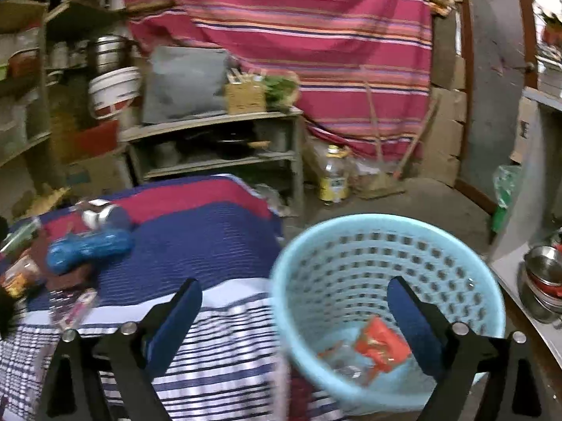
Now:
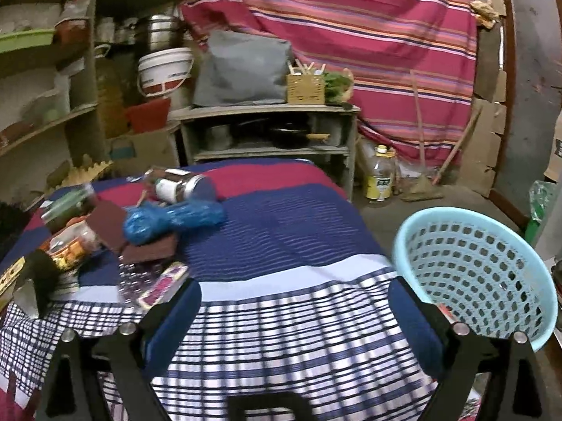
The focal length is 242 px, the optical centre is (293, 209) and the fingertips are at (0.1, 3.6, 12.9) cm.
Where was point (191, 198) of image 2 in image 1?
[106, 227]
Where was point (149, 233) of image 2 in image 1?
[65, 264]
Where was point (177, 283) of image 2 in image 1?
[87, 307]
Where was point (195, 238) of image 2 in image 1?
[109, 265]
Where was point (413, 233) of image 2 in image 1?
[312, 249]
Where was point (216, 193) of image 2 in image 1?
[130, 219]
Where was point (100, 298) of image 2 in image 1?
[40, 321]
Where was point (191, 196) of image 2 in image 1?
[106, 225]
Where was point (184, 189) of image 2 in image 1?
[99, 219]
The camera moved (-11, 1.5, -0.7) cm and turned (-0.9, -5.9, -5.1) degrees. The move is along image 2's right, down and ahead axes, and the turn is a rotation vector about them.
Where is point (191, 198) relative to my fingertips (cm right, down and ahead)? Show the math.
Same point in image 1: (106, 227)
Lens distortion: too large to triangulate
Depth by eye ≈ 31.3 cm
Right of the camera ≈ -14.1 cm
Down from the camera ≈ -1.6 cm
Offset = (right, down, depth) − fingertips = (-14.1, -1.6, 31.3) − (0.1, 3.6, 12.9) = (-14.2, -5.2, 18.4) cm
Between the fingers? no
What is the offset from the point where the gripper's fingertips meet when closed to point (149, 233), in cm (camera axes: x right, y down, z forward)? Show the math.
Same point in image 1: (65, 264)
Lens distortion: too large to triangulate
Depth by eye ≈ 22.8 cm
Right of the camera ≈ -15.6 cm
Down from the camera ≈ 2.6 cm
Offset = (right, down, depth) − fingertips = (-15.6, 2.6, 22.8) − (0.1, 3.6, 12.9) = (-15.7, -1.0, 9.9) cm
Between the fingers? no
